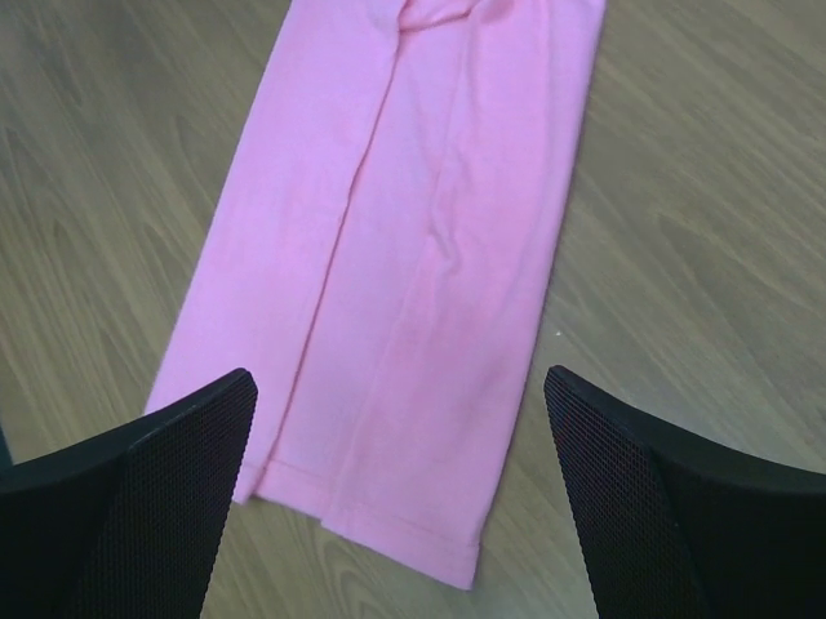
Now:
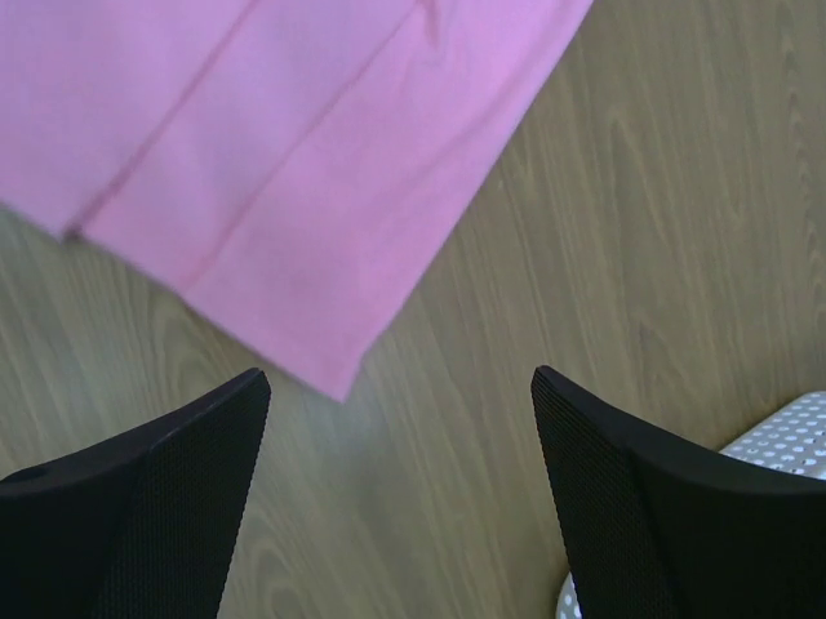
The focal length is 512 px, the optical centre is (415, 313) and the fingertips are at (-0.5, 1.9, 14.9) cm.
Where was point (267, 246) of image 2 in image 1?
[370, 463]
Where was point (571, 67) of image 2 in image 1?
[586, 198]
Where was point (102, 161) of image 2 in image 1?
[260, 443]
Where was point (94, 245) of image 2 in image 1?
[268, 502]
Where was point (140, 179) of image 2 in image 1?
[284, 446]
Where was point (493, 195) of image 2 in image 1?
[550, 342]
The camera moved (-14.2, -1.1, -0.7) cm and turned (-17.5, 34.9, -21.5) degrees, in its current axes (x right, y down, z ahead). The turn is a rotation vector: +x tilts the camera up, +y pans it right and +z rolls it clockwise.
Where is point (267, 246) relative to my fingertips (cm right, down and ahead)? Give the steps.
In image 1: (370, 463)
Lens distortion: small
Corrected for the turn = (370, 463) rotated by (17.5, -34.9, 21.5) degrees = (-39, 217)
Shift in x = -39 - 267 = -306 px
Pixels from centre = -39 - 415 = -454 px
Depth = (focal length × move right - pixels from centre × move ahead) / shift = (512 × (-14.2) - (-454) × (-0.7)) / (-306) = (-7270.4 - 317.8) / (-306) = -7588.2 / (-306) = 24.8 cm
Right of the camera = (x - centre x) × depth / focal length = (267 - 415) × 24.8 / 512 = -7.2 cm
Down from the camera = (y - centre y) × depth / focal length = (246 - 313) × 24.8 / 512 = -3.2 cm
From the fingertips = (right, down, depth) - fingertips = (-7.2, -3.2, 24.8) - (-0.5, 1.9, 14.9) = (-6.7, -5.1, 9.9) cm
Between the fingers? no
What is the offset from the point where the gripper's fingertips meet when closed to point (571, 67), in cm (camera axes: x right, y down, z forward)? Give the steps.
In image 1: (586, 198)
Lens distortion: small
Corrected for the turn = (586, 198) rotated by (17.5, -34.9, 21.5) degrees = (336, 42)
Shift in x = 336 - 571 = -235 px
Pixels from centre = 336 - 415 = -79 px
Depth = (focal length × move right - pixels from centre × move ahead) / shift = (512 × (-14.2) - (-79) × (-0.7)) / (-235) = (-7270.4 - 55.3) / (-235) = -7325.7 / (-235) = 31.2 cm
Right of the camera ≈ 9.6 cm
Down from the camera ≈ -15.2 cm
From the fingertips = (right, down, depth) - fingertips = (9.6, -15.2, 31.2) - (-0.5, 1.9, 14.9) = (10.1, -17.1, 16.3) cm
Between the fingers? no
